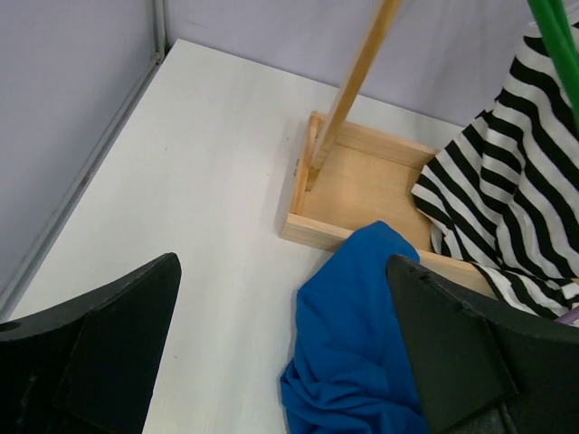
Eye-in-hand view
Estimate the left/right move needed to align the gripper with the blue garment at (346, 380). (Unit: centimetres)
Right by 6.8 centimetres
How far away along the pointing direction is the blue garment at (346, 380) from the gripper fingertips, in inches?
1.7 inches
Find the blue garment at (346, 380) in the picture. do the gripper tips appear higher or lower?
Higher
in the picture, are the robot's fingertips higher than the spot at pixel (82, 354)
Yes
